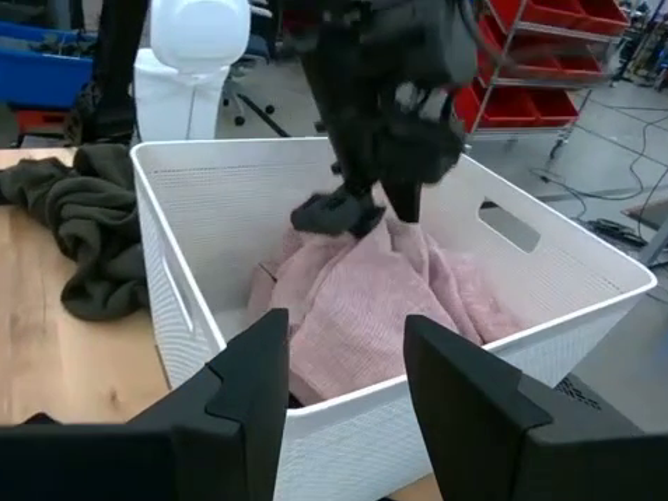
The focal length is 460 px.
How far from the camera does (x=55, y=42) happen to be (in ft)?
5.739

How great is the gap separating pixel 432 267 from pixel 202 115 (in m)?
1.775

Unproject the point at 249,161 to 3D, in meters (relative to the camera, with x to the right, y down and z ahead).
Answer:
(-0.085, -0.089, 0.452)

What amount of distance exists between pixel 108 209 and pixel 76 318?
5.17 inches

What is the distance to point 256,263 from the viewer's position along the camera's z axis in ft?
1.690

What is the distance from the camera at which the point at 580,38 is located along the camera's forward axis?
10.018 ft

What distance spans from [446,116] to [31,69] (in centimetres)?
187.0

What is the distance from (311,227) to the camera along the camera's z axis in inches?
14.82

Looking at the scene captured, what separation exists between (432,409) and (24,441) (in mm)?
73

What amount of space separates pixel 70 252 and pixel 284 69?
4.086 meters

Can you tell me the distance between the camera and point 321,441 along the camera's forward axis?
0.230 meters

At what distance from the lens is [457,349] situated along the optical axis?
8.6 centimetres

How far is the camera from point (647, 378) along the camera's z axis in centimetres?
182.4

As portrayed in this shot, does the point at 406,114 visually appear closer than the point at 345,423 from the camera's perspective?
No

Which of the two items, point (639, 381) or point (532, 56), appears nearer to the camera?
point (639, 381)

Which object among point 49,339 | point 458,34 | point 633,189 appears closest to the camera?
point 458,34

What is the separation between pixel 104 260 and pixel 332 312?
0.994 ft

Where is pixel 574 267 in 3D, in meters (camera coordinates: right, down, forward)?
(0.218, 0.016, 0.423)

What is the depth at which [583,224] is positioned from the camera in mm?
2851

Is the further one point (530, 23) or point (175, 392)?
point (530, 23)

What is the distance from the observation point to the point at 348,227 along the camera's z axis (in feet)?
1.200

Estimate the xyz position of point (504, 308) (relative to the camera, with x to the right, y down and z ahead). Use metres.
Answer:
(0.173, 0.059, 0.469)

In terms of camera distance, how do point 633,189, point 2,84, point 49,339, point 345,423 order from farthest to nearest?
point 633,189 > point 2,84 > point 49,339 > point 345,423
